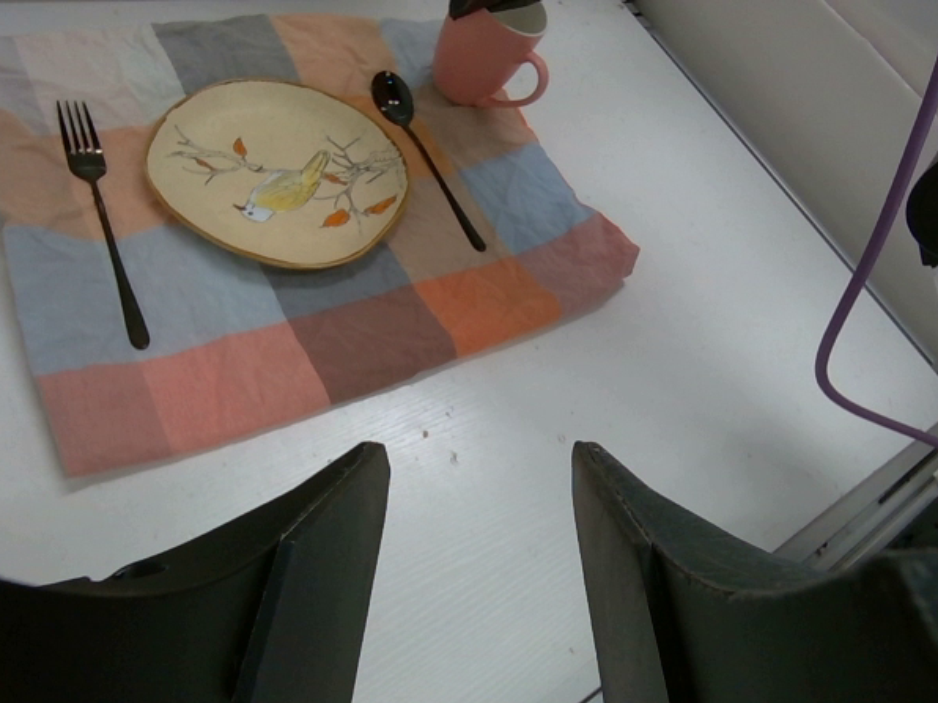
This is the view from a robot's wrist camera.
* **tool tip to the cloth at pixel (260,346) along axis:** 21.2cm.
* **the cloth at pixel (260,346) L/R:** Left.
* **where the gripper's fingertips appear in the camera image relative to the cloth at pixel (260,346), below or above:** Below.
